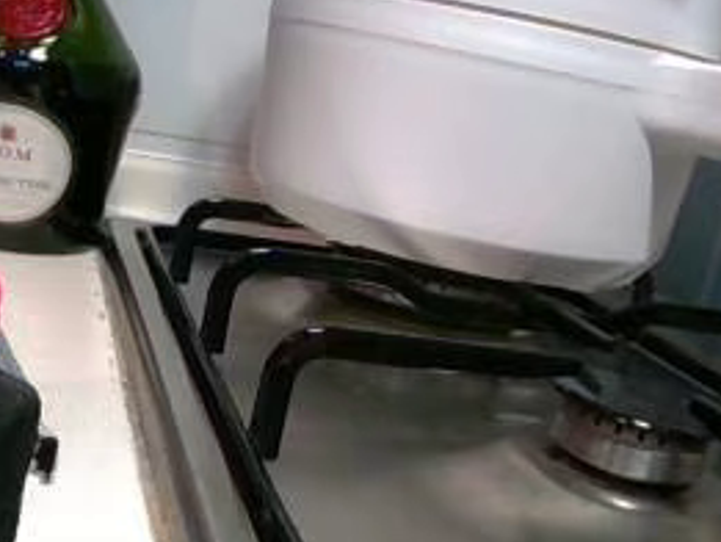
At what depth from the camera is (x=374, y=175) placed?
41.7 centimetres

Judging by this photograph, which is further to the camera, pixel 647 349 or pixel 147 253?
pixel 147 253

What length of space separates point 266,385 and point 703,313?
229 mm

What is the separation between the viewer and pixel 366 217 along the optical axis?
42.1 centimetres

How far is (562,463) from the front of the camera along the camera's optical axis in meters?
0.335

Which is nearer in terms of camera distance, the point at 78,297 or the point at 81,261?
the point at 78,297

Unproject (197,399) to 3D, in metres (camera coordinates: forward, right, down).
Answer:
(0.333, -0.050, 0.039)

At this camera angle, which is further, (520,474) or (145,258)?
(145,258)

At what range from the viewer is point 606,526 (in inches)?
11.85

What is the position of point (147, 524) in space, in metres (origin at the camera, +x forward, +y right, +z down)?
(0.262, -0.051, 0.061)

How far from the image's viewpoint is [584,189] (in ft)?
1.359

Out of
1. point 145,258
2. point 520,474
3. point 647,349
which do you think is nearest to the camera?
point 520,474

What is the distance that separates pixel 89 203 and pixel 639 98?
25.5 cm

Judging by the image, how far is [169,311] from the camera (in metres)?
0.425

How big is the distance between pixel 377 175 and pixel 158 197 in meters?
0.232

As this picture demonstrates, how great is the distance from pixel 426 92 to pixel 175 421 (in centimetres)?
16.3

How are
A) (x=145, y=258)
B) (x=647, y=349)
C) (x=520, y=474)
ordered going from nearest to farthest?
1. (x=520, y=474)
2. (x=647, y=349)
3. (x=145, y=258)

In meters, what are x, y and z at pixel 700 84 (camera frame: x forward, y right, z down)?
(0.407, 0.121, -0.067)

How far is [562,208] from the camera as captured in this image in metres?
0.414

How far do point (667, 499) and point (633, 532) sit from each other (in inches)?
1.10

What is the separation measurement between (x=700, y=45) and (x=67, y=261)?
0.940 feet

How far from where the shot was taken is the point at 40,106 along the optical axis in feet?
1.593

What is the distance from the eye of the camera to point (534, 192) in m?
0.410
